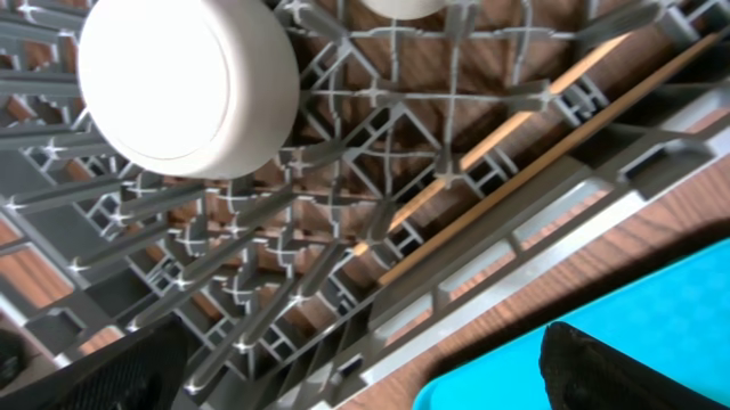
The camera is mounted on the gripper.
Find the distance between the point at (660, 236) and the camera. 24.8 centimetres
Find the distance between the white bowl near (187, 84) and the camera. 18.1 centimetres
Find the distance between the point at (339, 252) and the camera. 26.9 centimetres
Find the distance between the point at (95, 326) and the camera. 26.6 centimetres
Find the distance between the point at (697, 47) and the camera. 20.4 centimetres
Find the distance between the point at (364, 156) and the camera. 26.3 centimetres
